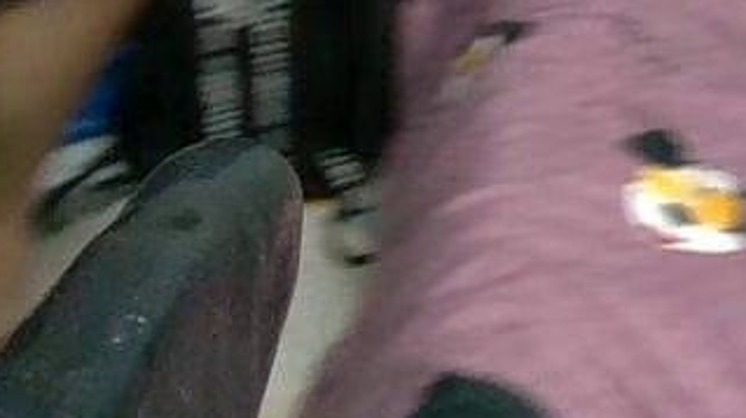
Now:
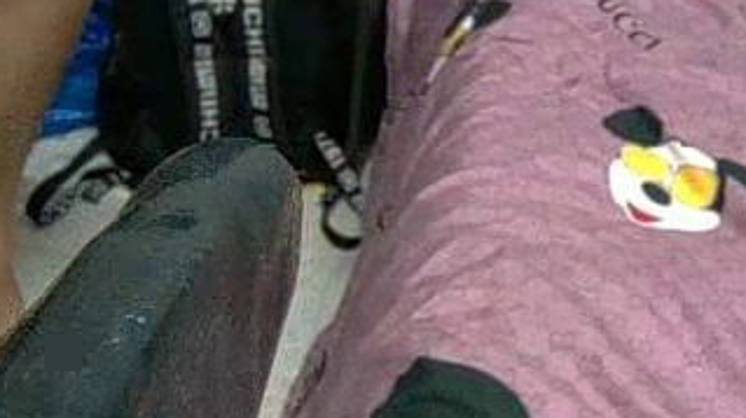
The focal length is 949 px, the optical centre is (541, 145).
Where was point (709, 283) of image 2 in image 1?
[733, 304]
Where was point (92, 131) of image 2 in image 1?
[108, 140]
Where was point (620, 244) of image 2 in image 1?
[645, 263]
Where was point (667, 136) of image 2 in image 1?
[688, 159]
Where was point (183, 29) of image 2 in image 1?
[194, 43]
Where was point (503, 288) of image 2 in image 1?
[529, 303]
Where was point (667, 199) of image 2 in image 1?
[690, 221]
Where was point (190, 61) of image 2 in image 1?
[199, 75]
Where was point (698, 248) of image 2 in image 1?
[721, 269]
